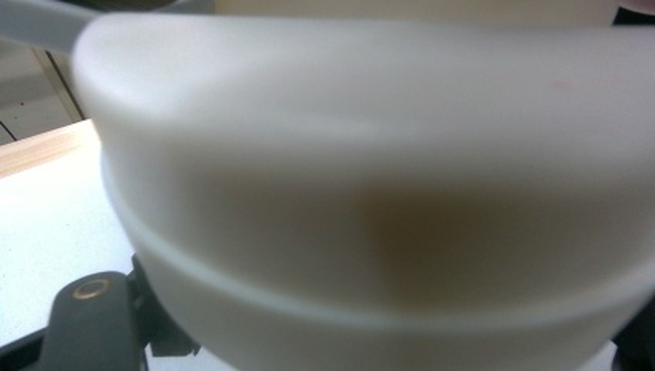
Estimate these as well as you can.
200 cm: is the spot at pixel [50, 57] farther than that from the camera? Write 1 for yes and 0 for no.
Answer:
0
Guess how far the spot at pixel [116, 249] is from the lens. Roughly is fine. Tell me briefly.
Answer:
16 cm or so.
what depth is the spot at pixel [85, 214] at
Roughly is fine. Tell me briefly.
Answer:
Close to 18 cm.
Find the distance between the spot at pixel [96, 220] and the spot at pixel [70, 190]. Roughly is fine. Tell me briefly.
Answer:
They're about 4 cm apart.
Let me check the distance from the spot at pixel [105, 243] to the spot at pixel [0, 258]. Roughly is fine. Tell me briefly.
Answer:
Best guess: 5 cm.
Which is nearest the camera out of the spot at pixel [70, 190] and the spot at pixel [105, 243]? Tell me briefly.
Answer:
Should be the spot at pixel [105, 243].
